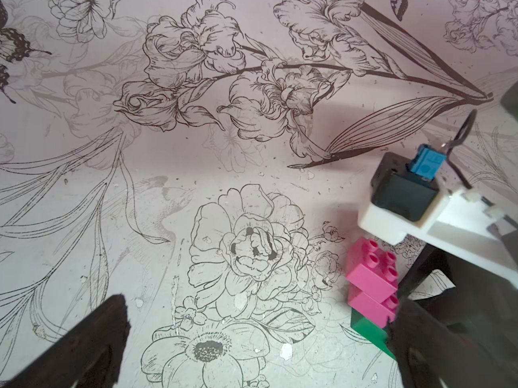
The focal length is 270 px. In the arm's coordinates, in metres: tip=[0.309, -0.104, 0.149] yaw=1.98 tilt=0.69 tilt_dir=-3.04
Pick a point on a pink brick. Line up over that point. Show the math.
Pink brick: pixel (371, 263)
Spot straight below the gripper: (221, 255)
Error right in the image ≈ 0.104 m
Error up in the image ≈ -0.002 m
Image right, in the arm's axes = (cos(yaw), sin(yaw)) = (cos(1.98), sin(1.98)) = (-0.398, 0.917)
Image up, in the arm's axes = (-sin(yaw), cos(yaw)) = (-0.917, -0.398)
Move = error right * image right + error up * image up = 0.104 * (-0.398, 0.917) + (-0.002) * (-0.917, -0.398) = (-0.040, 0.096) m
New position = tip + move = (0.309, -0.104) + (-0.040, 0.096) = (0.269, -0.008) m
Distance to move = sqrt((-0.040)^2 + 0.096^2) = 0.104 m
Lined up before the move (within 0.02 m)? 0.104 >= 0.02, so no
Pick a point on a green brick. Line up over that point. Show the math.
Green brick: pixel (363, 325)
Spot straight below the gripper: (221, 255)
Error right in the image ≈ 0.111 m
Error up in the image ≈ -0.050 m
Image right, in the arm's axes = (cos(yaw), sin(yaw)) = (cos(1.98), sin(1.98)) = (-0.398, 0.917)
Image up, in the arm's axes = (-sin(yaw), cos(yaw)) = (-0.917, -0.398)
Move = error right * image right + error up * image up = 0.111 * (-0.398, 0.917) + (-0.050) * (-0.917, -0.398) = (0.002, 0.122) m
New position = tip + move = (0.309, -0.104) + (0.002, 0.122) = (0.311, 0.018) m
Distance to move = sqrt(0.002^2 + 0.122^2) = 0.122 m
Lined up before the move (within 0.02 m)? 0.122 >= 0.02, so no
